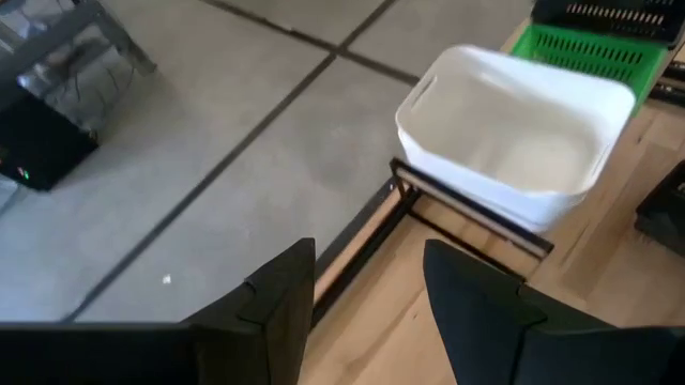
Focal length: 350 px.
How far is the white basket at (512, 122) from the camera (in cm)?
39.9
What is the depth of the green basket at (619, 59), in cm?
46.8
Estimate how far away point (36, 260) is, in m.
2.031
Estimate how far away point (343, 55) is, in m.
2.268
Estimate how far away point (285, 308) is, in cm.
6.8
